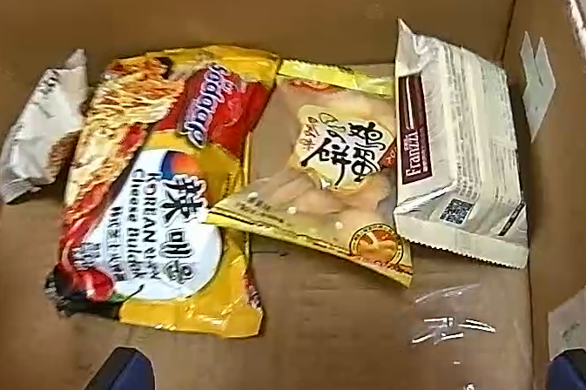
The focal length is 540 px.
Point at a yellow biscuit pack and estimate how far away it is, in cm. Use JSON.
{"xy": [335, 164], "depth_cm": 25.7}
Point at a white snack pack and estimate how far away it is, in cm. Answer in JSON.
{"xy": [39, 130], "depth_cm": 26.2}
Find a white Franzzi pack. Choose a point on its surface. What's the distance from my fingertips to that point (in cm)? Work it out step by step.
Where the fingertips would meet: pixel (358, 352), depth ≈ 12.9 cm
White Franzzi pack: pixel (461, 156), depth ≈ 23.1 cm
Forward = object depth − fingertip depth = 23.1 − 12.9 = 10.2 cm
Right of the fingertips ≈ 4.6 cm
Down from the fingertips ≈ -5.7 cm
Total distance = √(forward² + right² + down²) = √(10.2² + 4.6² + (-5.7)²) = 12.6 cm
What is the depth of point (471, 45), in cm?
29.2
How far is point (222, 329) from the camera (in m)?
0.245
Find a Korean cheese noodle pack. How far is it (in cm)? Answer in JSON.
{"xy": [161, 199], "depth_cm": 24.6}
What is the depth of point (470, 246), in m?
0.244
